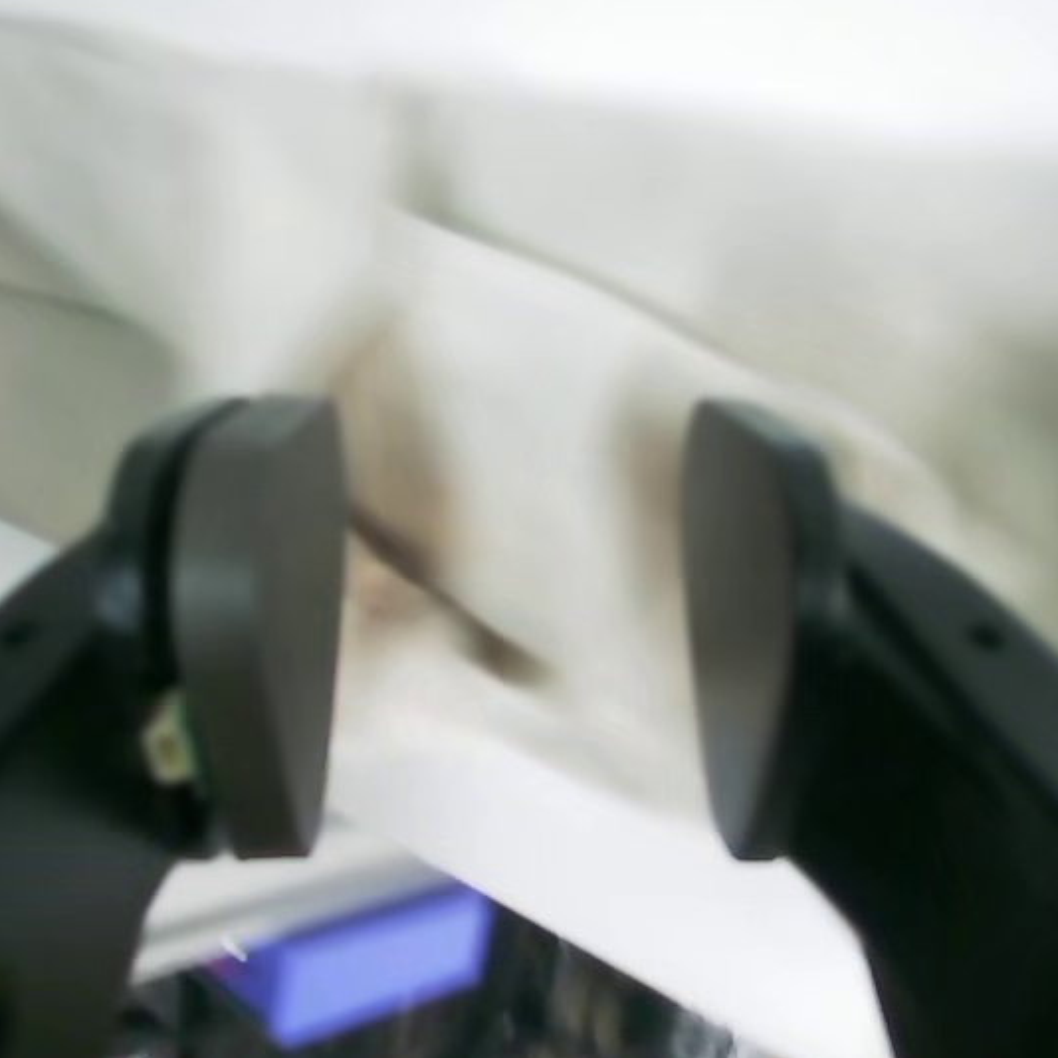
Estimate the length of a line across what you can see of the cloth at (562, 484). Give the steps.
Actual span ≈ 14.2 cm
Edge pixels: (528, 747), (612, 110)
Span in pixels = √((612 - 528)² + (747 - 110)²) = 643 px
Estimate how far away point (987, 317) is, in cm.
19.5
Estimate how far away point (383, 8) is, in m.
0.280
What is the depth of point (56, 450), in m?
0.340
